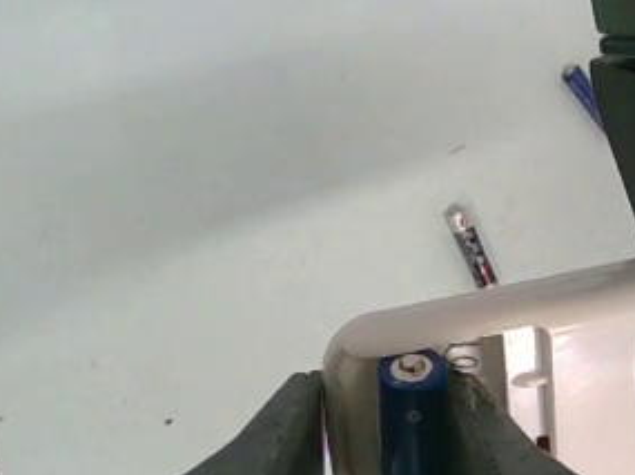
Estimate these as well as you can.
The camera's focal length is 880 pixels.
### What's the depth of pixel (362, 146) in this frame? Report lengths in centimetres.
39.5 cm

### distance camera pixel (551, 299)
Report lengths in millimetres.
142 mm

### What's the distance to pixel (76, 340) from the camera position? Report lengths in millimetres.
334 mm

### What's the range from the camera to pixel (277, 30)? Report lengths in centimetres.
38.4 cm

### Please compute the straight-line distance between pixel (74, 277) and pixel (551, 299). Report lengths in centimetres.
23.4 cm

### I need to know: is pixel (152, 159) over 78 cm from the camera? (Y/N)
N

